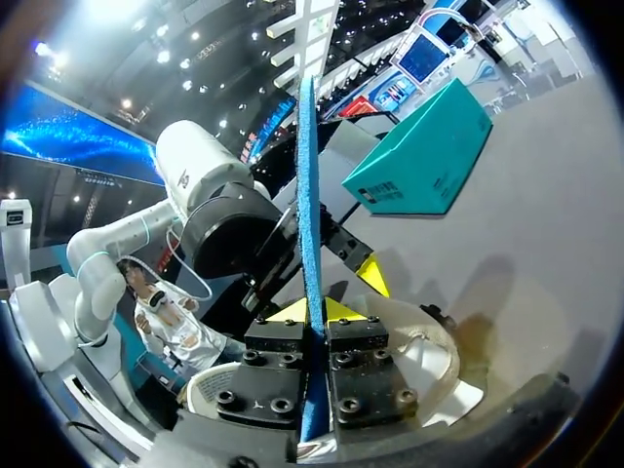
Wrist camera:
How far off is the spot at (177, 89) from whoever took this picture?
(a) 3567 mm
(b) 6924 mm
(a) 3567 mm

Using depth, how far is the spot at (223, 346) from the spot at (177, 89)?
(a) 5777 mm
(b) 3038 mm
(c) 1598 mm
(a) 5777 mm

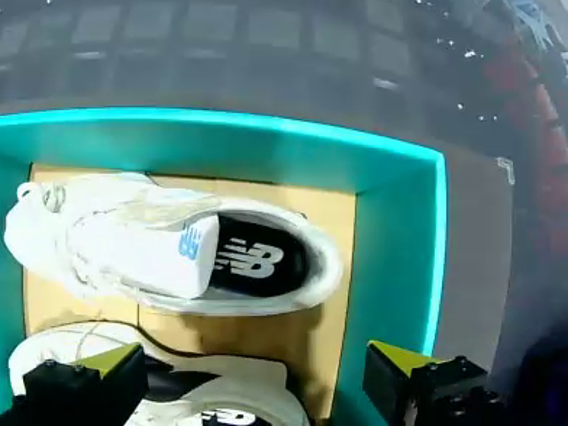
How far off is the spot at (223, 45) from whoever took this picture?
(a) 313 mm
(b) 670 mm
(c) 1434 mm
(a) 313 mm

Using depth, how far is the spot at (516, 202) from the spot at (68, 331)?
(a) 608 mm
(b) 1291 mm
(a) 608 mm

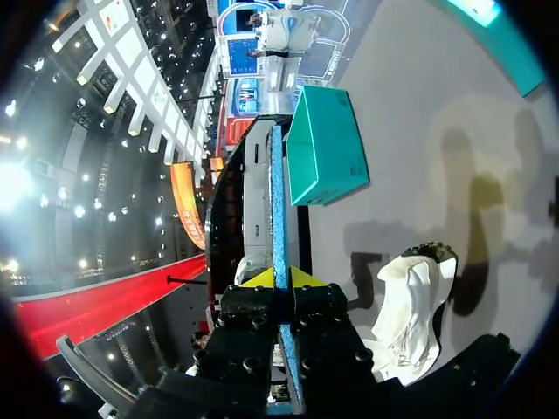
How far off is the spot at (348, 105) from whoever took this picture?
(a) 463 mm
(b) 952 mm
(a) 463 mm

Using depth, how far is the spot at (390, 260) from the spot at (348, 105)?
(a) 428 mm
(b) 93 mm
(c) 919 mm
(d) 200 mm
(a) 428 mm

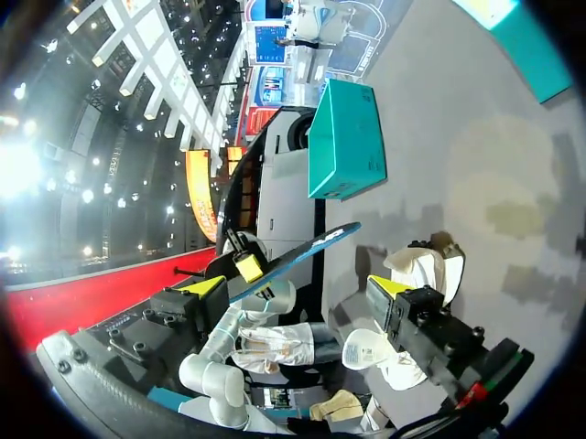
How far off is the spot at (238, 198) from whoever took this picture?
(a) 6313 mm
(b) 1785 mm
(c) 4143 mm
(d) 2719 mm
(d) 2719 mm

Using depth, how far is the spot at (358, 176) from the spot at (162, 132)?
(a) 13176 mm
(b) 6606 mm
(b) 6606 mm

